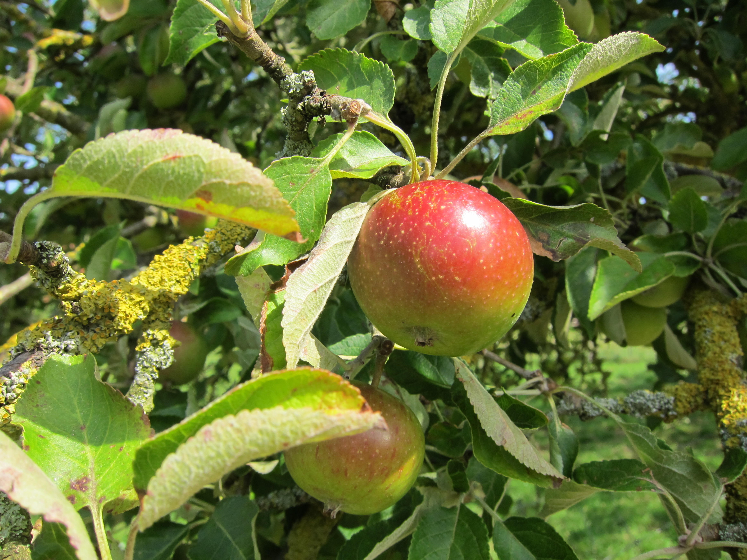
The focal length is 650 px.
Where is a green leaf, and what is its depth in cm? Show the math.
Location: (174, 178)
Endpoints: (69, 157), (286, 202)
Size in the image = √((286 - 69)² + (202 - 157)²) = 222 px
Physical size ≈ 6.7 cm
Distance from the camera = focal length · physical size / size in the image = 650 · 6.7 / 222 = 19.6 cm
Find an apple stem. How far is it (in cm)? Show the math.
Location: (381, 360)
Endpoints: (373, 386), (388, 338)
Size in the image = √((388 - 373)² + (386 - 338)²) = 50 px
Physical size ≈ 2.2 cm
Distance from the camera = focal length · physical size / size in the image = 650 · 2.2 / 50 = 28.6 cm
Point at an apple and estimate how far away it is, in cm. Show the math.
Location: (441, 268)
Endpoints: (355, 244), (528, 293)
Size in the image = √((528 - 355)² + (293 - 244)²) = 180 px
Physical size ≈ 6.8 cm
Distance from the camera = focal length · physical size / size in the image = 650 · 6.8 / 180 = 24.6 cm
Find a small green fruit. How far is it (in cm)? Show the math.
Location: (363, 461)
Endpoints: (308, 492), (421, 428)
Size in the image = √((421 - 308)² + (492 - 428)²) = 130 px
Physical size ≈ 5.4 cm
Distance from the camera = focal length · physical size / size in the image = 650 · 5.4 / 130 = 27.0 cm
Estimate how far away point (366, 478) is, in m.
0.27
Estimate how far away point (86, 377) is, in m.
0.25
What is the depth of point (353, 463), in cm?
26.4
